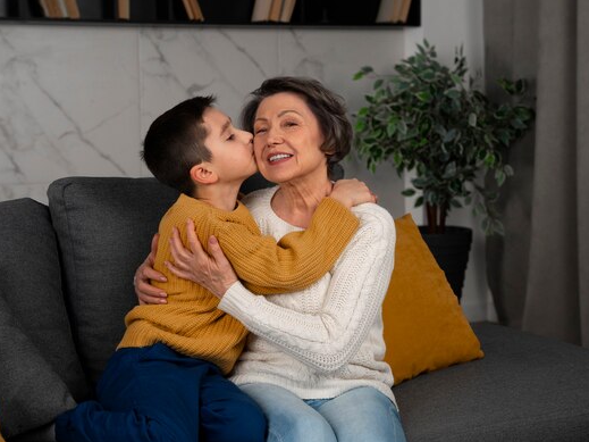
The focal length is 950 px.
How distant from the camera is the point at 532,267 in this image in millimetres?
3940

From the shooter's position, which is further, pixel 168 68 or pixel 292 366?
pixel 168 68

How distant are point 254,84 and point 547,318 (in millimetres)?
1688

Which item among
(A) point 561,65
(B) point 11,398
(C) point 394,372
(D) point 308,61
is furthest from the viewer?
(D) point 308,61

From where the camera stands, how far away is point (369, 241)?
1.91 metres

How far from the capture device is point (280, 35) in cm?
450

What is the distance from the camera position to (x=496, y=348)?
2.51 metres

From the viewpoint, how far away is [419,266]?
8.01ft

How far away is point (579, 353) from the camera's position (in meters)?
2.43

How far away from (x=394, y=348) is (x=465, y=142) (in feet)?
6.25

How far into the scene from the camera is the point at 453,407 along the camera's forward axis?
208 cm

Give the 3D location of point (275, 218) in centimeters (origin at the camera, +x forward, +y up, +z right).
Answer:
(208, 0, -4)

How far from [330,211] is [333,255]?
0.32 feet

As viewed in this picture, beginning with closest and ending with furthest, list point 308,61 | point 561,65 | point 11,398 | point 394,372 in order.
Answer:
point 11,398, point 394,372, point 561,65, point 308,61

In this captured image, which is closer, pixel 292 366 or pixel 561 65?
pixel 292 366

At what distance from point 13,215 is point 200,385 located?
628 mm

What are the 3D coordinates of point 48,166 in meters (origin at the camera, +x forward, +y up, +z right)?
(4.13, 0.24, -1.07)

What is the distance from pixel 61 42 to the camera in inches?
161

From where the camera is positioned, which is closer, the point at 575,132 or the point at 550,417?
the point at 550,417

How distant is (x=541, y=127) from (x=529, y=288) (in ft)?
2.16

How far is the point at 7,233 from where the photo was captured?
2.08m

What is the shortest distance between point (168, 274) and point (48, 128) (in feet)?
7.79

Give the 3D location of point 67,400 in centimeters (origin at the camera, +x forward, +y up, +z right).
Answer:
(189, -36, -45)
